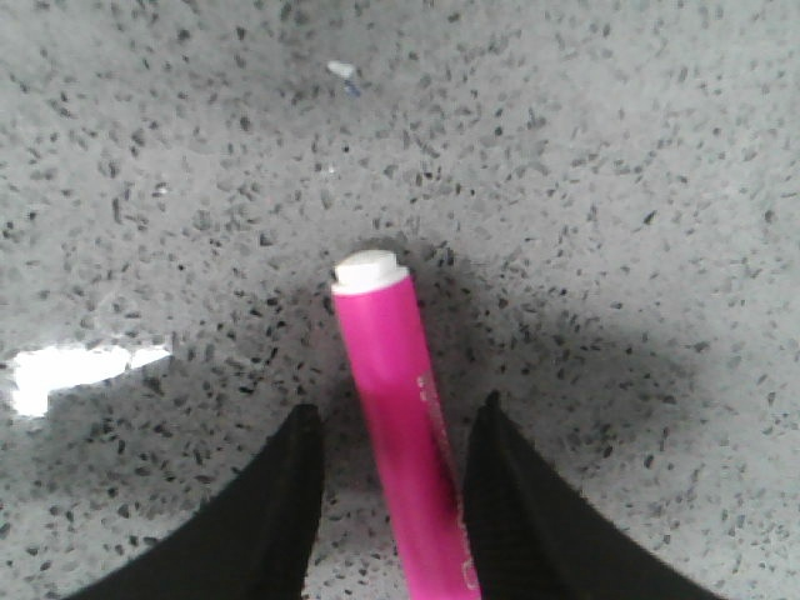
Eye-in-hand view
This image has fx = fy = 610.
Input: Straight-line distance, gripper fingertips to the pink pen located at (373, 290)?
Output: I'd put it at 31 mm.
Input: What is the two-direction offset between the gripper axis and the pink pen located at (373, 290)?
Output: It's 5 mm left and 30 mm up.
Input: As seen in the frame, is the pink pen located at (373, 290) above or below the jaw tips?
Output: The pink pen located at (373, 290) appears above the jaw tips in the frame.
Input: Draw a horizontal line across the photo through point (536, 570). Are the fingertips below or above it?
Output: In the photo, the fingertips are above point (536, 570).
